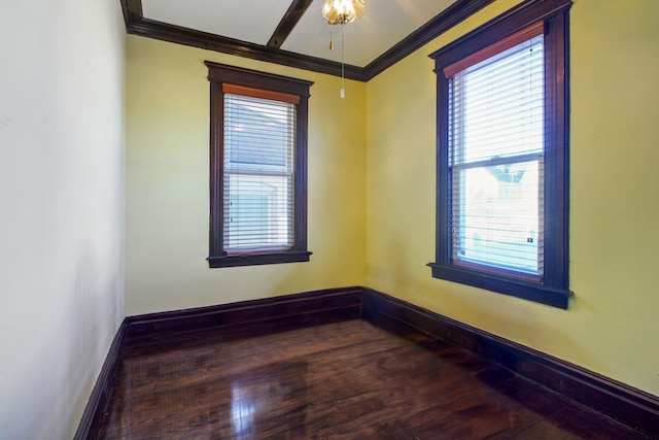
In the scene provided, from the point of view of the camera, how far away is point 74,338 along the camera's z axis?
55.4 inches

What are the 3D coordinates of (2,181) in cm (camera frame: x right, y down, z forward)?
(-81, -9, 81)

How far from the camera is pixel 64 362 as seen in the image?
49.9 inches

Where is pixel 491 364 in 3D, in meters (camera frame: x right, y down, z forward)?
(1.16, 1.03, 2.33)

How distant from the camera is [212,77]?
3016 mm

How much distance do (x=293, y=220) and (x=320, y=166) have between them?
657 millimetres

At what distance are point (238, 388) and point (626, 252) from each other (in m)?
2.33

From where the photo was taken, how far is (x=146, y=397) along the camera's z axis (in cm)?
194

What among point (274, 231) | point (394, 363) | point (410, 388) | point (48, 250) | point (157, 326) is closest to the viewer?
point (48, 250)

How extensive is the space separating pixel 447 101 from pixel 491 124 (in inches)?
19.1

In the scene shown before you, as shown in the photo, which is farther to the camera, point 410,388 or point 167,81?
point 167,81

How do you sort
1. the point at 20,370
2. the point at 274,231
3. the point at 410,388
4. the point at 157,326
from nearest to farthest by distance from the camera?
the point at 20,370 → the point at 410,388 → the point at 157,326 → the point at 274,231

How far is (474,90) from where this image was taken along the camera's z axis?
2.54 metres

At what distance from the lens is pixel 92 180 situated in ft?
5.49

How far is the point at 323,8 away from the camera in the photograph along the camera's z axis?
7.79ft

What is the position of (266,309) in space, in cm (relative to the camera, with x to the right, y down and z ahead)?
(-64, 90, 327)

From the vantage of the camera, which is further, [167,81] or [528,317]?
[167,81]

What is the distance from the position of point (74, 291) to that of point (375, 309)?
110 inches

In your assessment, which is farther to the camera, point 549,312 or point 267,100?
point 267,100

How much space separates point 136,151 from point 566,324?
3.39 metres

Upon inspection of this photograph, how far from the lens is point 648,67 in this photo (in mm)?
1623

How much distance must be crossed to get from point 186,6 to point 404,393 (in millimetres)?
3205

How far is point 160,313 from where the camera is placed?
9.39 ft
